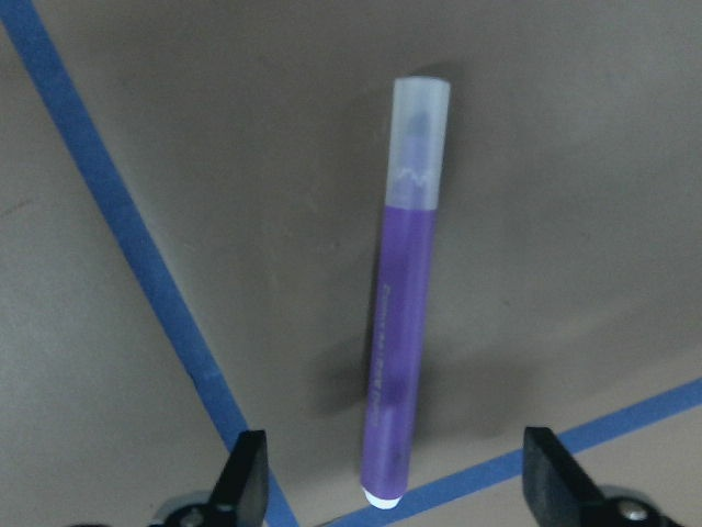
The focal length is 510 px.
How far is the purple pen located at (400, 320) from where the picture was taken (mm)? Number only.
161
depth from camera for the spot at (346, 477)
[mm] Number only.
180
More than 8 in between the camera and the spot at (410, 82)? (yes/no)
No.
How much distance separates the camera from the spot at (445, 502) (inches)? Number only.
7.3
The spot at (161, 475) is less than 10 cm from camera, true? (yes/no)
No.
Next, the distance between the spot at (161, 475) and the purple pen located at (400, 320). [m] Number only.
0.100
